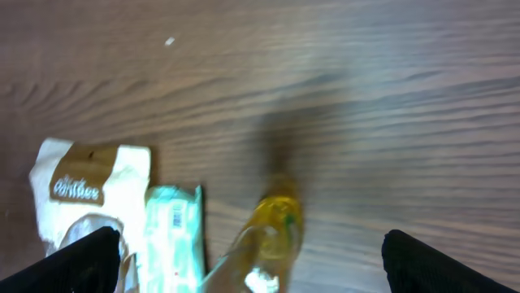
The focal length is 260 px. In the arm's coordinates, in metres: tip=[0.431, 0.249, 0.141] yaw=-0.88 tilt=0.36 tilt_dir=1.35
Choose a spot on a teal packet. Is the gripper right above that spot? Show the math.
Teal packet: at (171, 260)
Spot straight below the gripper: (295, 161)
Error right in the picture ≈ -0.116 m
Error up in the picture ≈ -0.099 m
Picture right, in the arm's axes = (cos(yaw), sin(yaw)) = (cos(-0.88), sin(-0.88)) = (0.637, -0.771)
Picture up, in the arm's axes = (-sin(yaw), cos(yaw)) = (0.771, 0.637)
Move = error right × picture right + error up × picture up = -0.116 × (0.637, -0.771) + (-0.099) × (0.771, 0.637) = (-0.150, 0.026) m
New position = tip + move = (0.431, 0.249) + (-0.150, 0.026) = (0.281, 0.275) m
Distance to move = √((-0.150)² + 0.026²) = 0.152 m
Lined up (within 0.02 m)? 0.152 ≥ 0.02, so no
